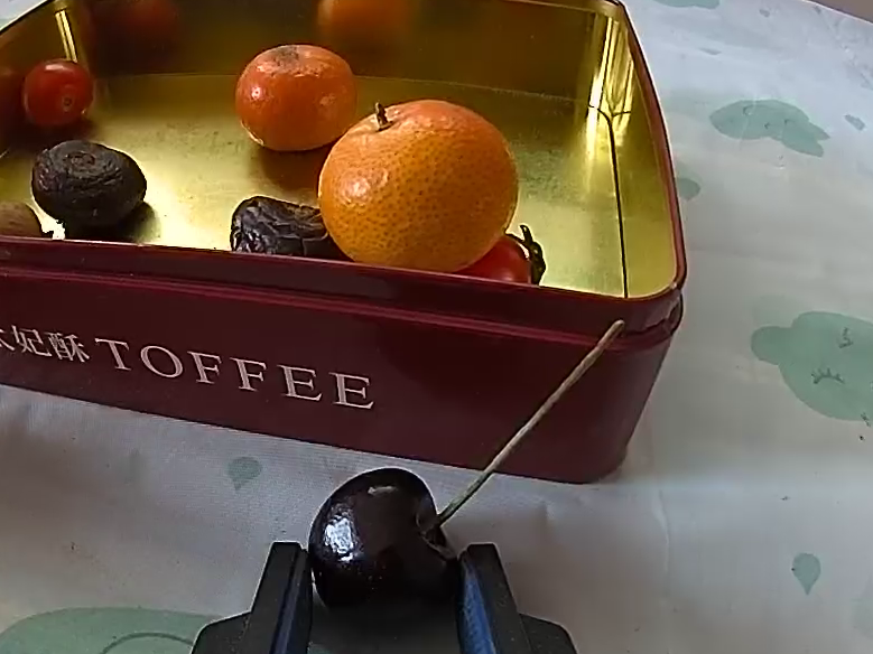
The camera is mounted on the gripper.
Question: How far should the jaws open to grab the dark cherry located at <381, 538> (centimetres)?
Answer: 2.3 centimetres

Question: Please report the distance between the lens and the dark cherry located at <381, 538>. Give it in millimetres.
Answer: Looks like 112 millimetres.

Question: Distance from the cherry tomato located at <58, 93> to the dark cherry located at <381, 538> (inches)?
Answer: Just about 9.0 inches.

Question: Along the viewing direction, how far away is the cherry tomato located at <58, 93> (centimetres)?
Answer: I'd say 23.6 centimetres.

